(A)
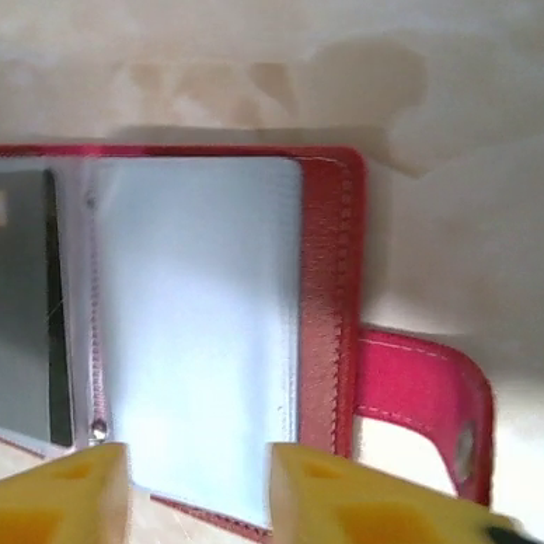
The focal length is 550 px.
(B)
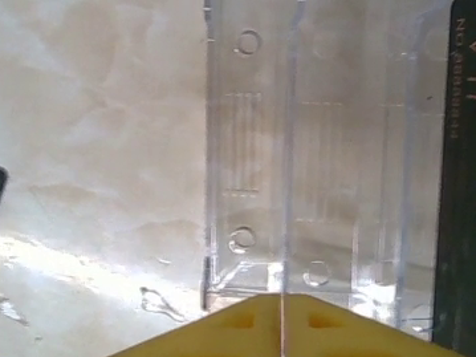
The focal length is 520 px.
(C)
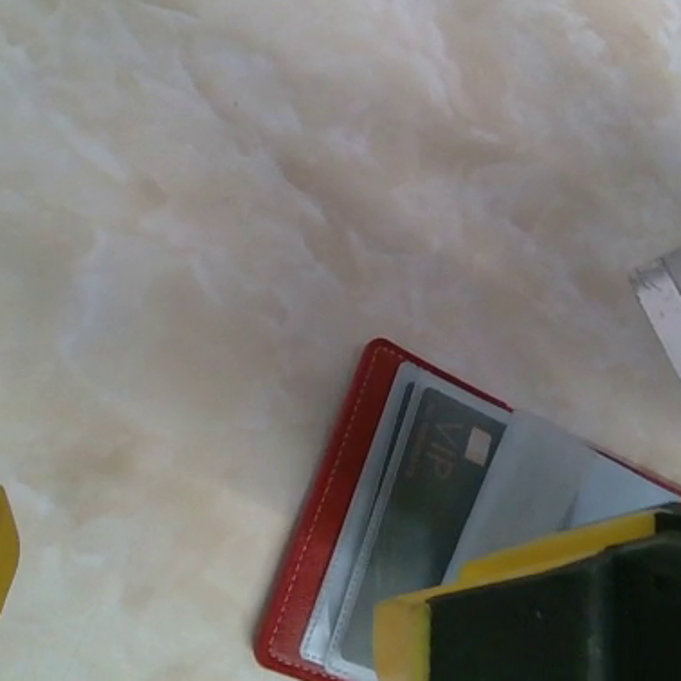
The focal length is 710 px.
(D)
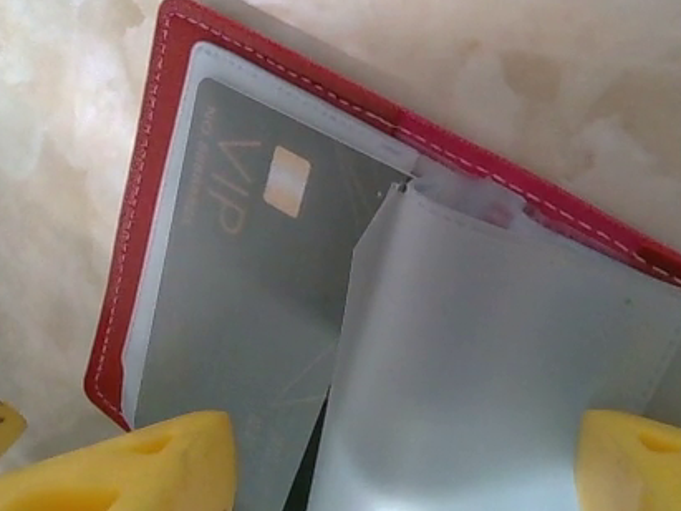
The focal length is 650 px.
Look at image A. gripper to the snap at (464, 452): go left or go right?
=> Right.
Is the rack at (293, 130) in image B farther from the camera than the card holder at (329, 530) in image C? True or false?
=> False.
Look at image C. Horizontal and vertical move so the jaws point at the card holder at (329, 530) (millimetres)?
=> 11 millimeters left, 98 millimeters down.
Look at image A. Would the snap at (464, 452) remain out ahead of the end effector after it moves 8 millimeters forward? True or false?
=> True.
